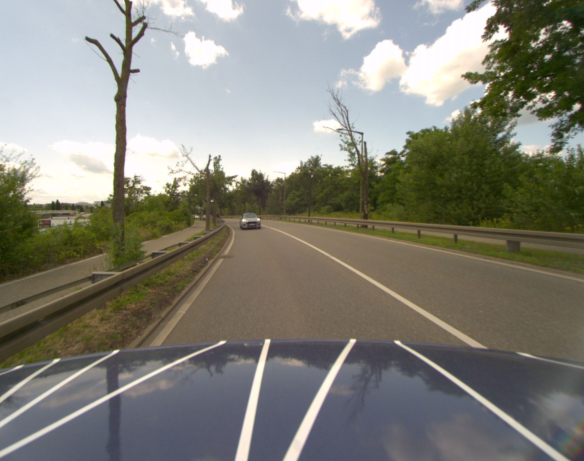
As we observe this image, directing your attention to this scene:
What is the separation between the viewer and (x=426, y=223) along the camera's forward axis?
61.3ft

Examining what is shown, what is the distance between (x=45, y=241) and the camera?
736 centimetres

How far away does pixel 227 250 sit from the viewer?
1141 cm

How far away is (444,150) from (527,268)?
11.7 meters

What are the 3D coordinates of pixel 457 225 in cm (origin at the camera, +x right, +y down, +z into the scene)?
(966, -34, 1599)

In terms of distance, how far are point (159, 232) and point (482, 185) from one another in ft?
65.3

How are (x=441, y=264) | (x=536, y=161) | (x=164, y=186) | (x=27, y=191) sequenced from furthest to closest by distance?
(x=164, y=186)
(x=536, y=161)
(x=441, y=264)
(x=27, y=191)

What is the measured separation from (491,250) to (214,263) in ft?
27.3

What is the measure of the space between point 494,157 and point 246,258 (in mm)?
15005

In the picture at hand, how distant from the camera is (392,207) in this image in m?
32.5

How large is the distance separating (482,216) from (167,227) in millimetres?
19193

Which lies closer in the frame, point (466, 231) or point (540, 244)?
point (540, 244)

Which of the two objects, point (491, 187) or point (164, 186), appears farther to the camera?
point (164, 186)

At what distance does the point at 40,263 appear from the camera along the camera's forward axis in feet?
20.5

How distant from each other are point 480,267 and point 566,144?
3770 mm

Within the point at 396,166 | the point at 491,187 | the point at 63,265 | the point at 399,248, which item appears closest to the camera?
the point at 63,265

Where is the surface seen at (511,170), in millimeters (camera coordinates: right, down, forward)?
(12351, -3489, 15484)

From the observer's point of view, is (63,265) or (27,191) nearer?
(27,191)

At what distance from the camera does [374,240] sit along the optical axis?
14711mm

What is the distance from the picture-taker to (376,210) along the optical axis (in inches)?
1657

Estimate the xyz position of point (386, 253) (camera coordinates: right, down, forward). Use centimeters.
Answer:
(393, 95, 1134)

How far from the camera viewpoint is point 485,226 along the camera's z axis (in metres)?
16.5

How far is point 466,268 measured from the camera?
27.1 feet
